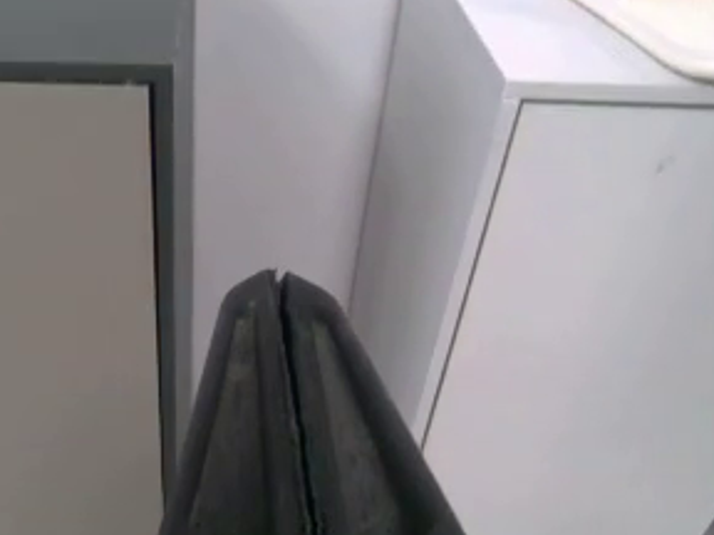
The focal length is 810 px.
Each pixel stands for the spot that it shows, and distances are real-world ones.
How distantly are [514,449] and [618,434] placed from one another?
7.4 centimetres

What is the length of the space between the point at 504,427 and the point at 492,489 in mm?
72

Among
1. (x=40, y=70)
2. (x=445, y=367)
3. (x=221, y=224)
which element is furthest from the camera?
(x=221, y=224)

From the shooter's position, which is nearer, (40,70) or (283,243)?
(40,70)

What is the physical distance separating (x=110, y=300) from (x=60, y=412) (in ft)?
0.35

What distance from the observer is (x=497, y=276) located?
54.1cm

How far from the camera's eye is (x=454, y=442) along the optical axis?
2.006 ft

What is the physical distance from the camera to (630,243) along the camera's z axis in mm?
532

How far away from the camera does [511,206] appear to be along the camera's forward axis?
1.680 feet

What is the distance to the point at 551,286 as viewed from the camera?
54.4cm

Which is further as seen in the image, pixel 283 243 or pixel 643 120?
pixel 283 243

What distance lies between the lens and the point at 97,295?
496 millimetres

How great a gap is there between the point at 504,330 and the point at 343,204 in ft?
0.98

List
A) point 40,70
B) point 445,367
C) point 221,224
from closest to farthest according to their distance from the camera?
point 40,70, point 445,367, point 221,224

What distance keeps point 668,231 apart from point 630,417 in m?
0.15

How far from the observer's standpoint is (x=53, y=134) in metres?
0.43

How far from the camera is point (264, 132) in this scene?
2.503 ft

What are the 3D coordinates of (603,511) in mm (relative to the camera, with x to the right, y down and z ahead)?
(196, 198, 679)

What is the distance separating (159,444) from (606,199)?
0.34m

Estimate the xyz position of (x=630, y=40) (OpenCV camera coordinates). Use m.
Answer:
(0.160, -0.134, 0.529)

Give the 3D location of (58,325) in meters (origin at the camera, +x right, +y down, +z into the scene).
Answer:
(-0.195, 0.037, 0.505)

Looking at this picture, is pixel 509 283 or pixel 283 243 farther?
pixel 283 243

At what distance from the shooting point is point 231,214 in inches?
31.79
